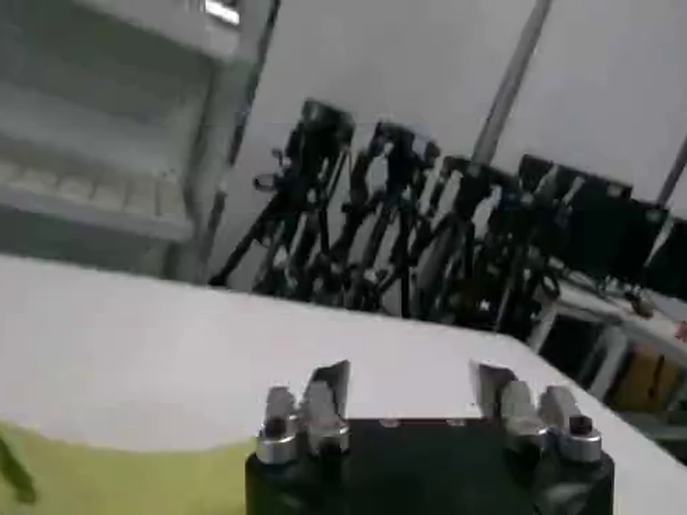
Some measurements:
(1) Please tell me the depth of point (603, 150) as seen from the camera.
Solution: 2.13m.
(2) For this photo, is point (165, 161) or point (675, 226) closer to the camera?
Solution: Point (165, 161).
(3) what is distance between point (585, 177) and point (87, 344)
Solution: 1.70m.
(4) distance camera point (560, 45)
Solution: 1.83m.
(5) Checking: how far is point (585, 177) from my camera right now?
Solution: 1.62m.
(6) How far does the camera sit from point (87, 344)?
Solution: 0.37m.
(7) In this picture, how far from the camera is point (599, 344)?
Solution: 1.80m.
